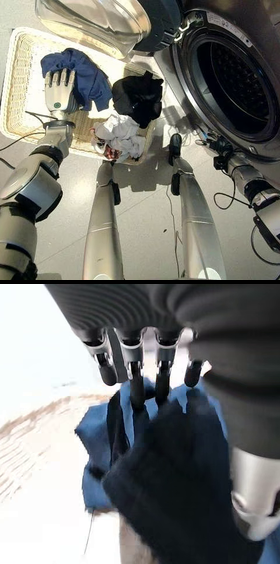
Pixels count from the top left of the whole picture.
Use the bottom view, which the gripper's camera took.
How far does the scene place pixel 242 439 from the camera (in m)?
0.062

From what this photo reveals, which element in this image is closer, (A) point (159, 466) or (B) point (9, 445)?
(A) point (159, 466)

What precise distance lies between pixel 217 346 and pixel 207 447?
74 mm

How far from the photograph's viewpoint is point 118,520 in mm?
132

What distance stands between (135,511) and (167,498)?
0.020 metres

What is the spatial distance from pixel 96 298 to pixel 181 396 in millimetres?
90

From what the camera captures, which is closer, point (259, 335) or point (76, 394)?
point (259, 335)

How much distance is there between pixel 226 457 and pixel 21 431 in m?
0.172

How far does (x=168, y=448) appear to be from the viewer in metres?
0.114

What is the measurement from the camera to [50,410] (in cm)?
19.0

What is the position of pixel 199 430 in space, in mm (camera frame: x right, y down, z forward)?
(39, 4, 119)

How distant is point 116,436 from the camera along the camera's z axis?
0.441 ft

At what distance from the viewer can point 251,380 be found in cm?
5.2

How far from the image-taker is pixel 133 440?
0.129 metres

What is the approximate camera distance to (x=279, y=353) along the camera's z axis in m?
0.045

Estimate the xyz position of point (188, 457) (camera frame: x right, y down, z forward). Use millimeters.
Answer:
(30, 21, 113)

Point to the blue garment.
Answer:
[96, 459]
